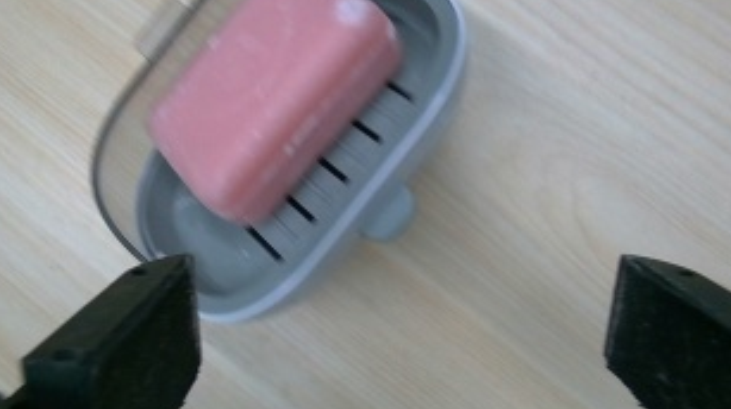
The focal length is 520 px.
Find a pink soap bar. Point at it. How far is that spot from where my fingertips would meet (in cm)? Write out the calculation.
Where the fingertips would meet: pixel (399, 289), depth ~ 11.2 cm
Pink soap bar: pixel (298, 60), depth ~ 16.3 cm
Forward = object depth - fingertip depth = 16.3 - 11.2 = 5.1 cm
Right of the fingertips ~ -2.8 cm
Down from the fingertips ~ -6.8 cm
Distance = sqrt(forward**2 + right**2 + down**2) = sqrt(5.1**2 + (-2.8)**2 + (-6.8)**2) = 8.9 cm
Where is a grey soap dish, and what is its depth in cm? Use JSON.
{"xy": [351, 203], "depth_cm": 16.8}
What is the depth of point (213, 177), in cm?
16.7
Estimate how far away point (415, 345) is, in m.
0.208
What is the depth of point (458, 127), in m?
0.206
